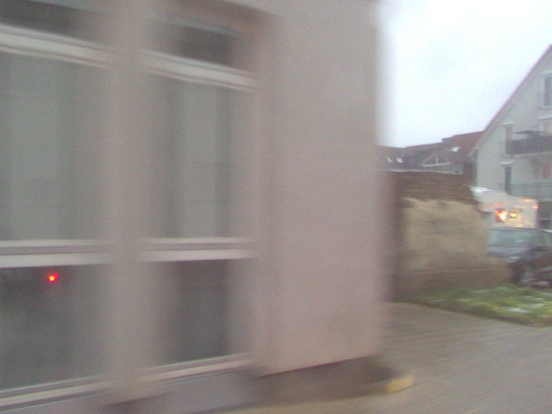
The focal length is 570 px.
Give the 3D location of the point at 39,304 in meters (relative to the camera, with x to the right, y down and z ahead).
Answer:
(-1.61, 0.64, 3.67)

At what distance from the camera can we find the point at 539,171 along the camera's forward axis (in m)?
40.8

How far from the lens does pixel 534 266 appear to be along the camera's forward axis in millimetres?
14145

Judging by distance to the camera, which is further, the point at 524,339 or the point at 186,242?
the point at 524,339

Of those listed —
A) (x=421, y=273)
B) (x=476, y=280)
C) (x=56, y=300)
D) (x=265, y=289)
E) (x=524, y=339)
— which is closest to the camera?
(x=56, y=300)

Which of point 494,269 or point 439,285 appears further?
point 494,269

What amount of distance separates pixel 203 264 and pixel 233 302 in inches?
17.0

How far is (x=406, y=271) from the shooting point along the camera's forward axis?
11.1 meters

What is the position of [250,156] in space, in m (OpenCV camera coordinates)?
(-0.21, -0.38, 4.53)

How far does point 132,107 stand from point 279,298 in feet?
5.88

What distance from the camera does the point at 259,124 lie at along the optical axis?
455 cm

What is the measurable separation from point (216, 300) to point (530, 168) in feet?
133

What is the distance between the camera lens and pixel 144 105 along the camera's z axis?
12.0 ft

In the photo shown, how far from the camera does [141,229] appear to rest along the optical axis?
3678mm

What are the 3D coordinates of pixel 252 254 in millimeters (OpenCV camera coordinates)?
(-195, 363, 4514)

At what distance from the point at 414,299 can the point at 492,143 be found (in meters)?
35.5

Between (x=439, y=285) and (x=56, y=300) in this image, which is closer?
(x=56, y=300)

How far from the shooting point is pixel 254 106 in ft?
14.9

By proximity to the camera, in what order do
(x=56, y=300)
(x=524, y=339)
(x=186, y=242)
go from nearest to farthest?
(x=56, y=300) → (x=186, y=242) → (x=524, y=339)

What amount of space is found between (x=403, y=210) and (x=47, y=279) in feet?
27.9

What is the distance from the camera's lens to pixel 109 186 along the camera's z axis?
369 centimetres

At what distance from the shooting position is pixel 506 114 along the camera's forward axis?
4274 cm

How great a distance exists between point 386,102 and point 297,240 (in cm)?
153
